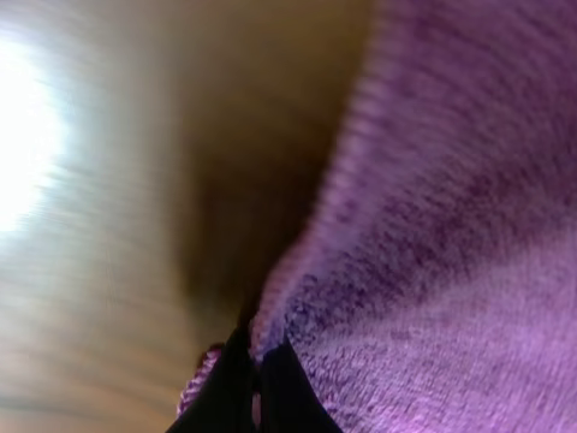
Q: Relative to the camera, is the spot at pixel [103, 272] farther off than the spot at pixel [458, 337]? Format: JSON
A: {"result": false}
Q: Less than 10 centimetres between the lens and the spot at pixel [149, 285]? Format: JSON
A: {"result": true}
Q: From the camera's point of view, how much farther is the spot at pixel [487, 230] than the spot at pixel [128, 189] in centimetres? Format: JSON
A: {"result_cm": 2.7}
